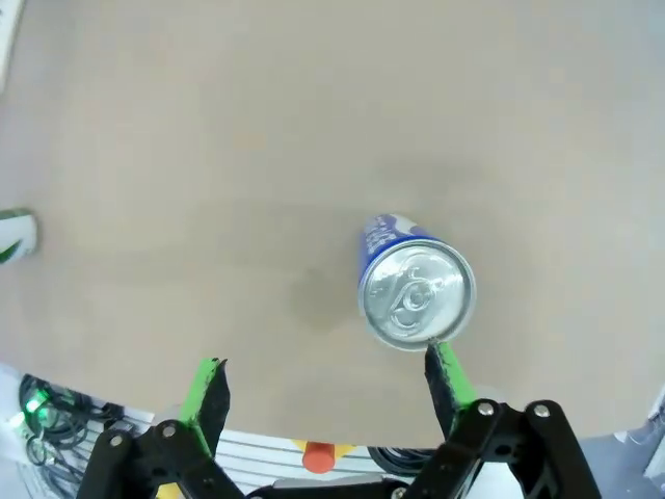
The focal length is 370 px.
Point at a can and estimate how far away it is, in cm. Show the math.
Location: (415, 290)
Edges: (360, 278), (475, 291)
Size in pixels = √((475 - 360)² + (291 - 278)²) = 116 px
Physical size ≈ 5.3 cm
Depth = focal length · physical size / size in pixels = 370 · 5.3 / 116 = 16.9 cm
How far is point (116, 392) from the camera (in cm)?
33.7
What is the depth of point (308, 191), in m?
0.288
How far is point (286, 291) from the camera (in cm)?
30.4
